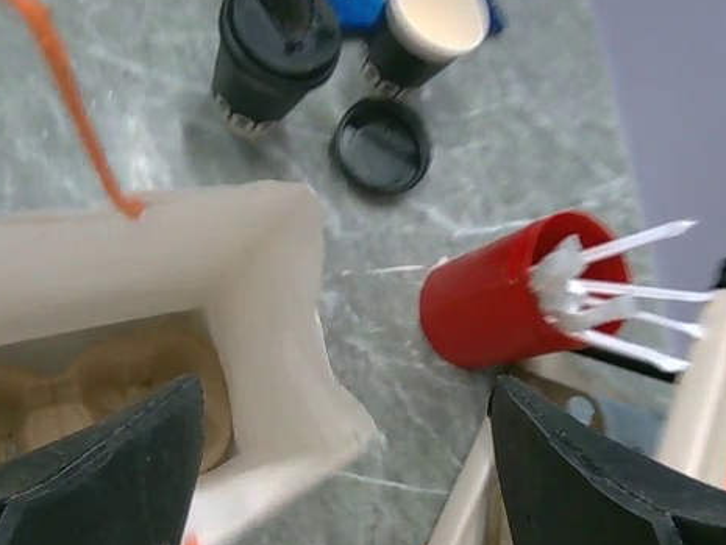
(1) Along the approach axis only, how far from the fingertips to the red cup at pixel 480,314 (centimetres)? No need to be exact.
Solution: Around 23 centimetres forward.
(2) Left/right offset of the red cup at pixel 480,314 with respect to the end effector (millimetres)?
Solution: That's 92 millimetres to the right.
